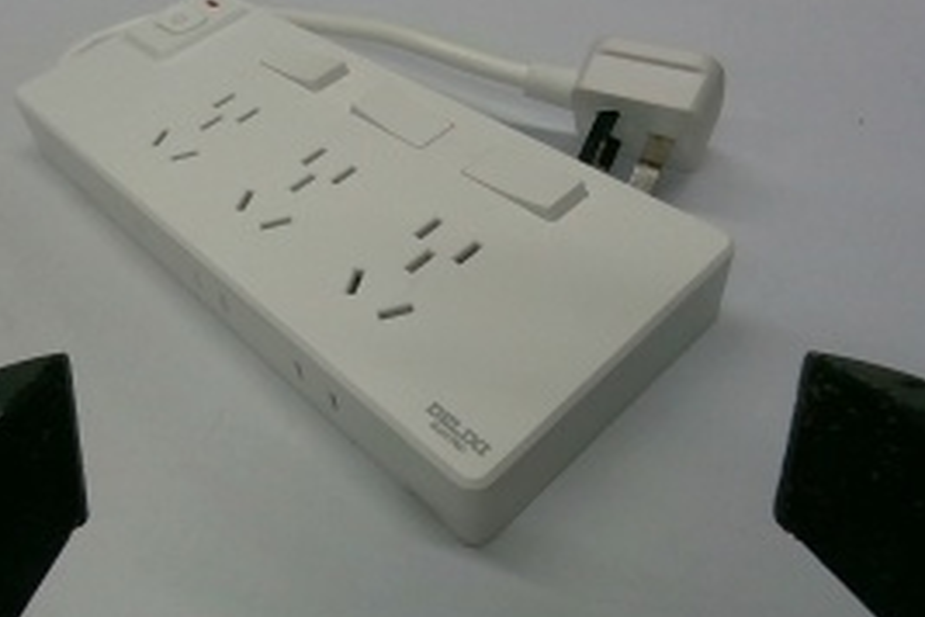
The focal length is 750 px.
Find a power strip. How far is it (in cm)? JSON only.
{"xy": [465, 285], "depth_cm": 16.7}
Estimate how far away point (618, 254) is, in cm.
16.6
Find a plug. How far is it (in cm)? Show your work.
Location: (649, 88)
Edge pixels: (574, 102), (710, 129)
Apparent size = √((710 − 574)² + (129 − 102)²) = 139 px
True size ≈ 3.6 cm
Depth = focal length × true size ÷ apparent size = 750 × 3.6 ÷ 139 = 19.4 cm
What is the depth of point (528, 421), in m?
0.144
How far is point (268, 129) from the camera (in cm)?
21.6
